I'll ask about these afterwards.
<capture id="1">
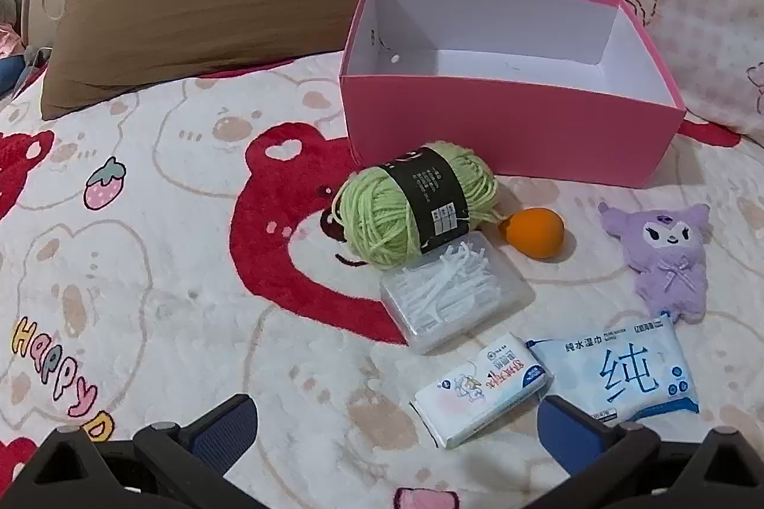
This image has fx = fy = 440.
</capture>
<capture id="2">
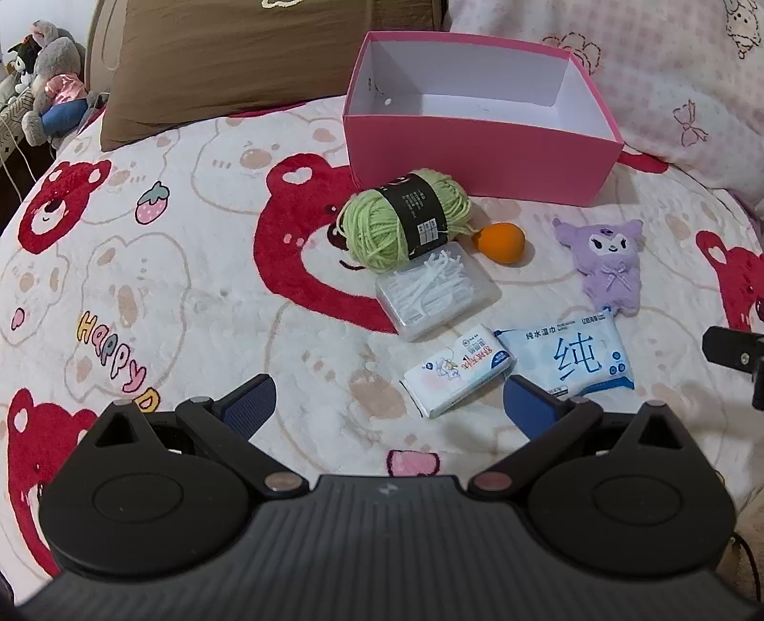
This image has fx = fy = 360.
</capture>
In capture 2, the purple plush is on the right.
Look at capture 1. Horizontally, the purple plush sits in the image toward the right.
